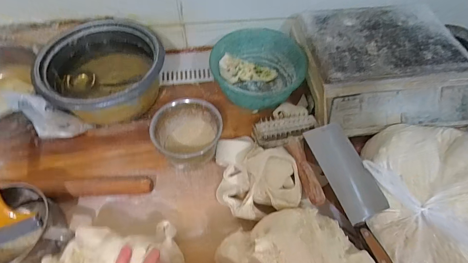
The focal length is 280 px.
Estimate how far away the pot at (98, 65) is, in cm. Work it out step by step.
Opposite edges: (31, 72), (161, 71)
True size ≈ 28.1 cm
Size in pixels = √((161 − 31)² + (72 − 71)²) = 130 px
Distance from the camera = focal length × true size / size in pixels = 280 × 28.1 / 130 = 60.5 cm
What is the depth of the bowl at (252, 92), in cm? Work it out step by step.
Opposite edges: (209, 66), (307, 66)
True size ≈ 22.8 cm
Size in pixels = 307 − 209 = 98 px
Distance from the camera = focal length × true size / size in pixels = 280 × 22.8 / 98 = 65.1 cm
